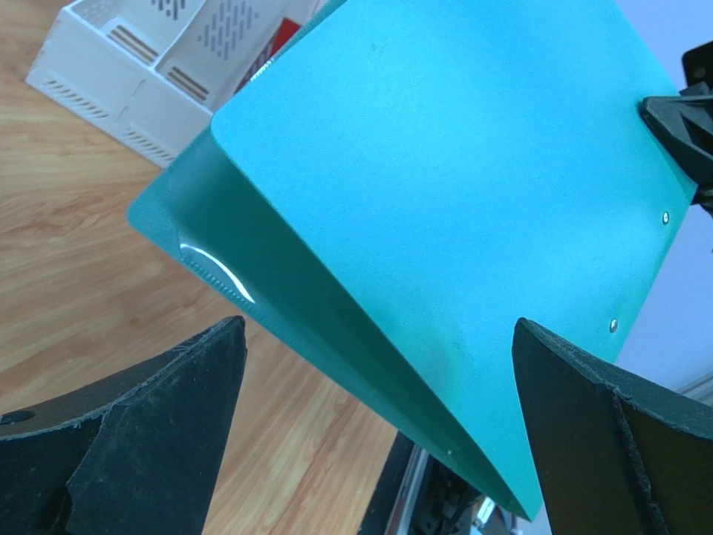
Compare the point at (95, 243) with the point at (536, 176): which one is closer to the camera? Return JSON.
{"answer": "point at (536, 176)"}
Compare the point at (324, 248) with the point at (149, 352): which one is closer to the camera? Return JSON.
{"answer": "point at (324, 248)"}
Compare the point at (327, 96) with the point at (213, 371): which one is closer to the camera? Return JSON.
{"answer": "point at (213, 371)"}
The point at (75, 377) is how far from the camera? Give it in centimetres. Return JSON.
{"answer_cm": 34}
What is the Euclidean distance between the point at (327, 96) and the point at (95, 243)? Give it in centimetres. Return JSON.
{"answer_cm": 34}
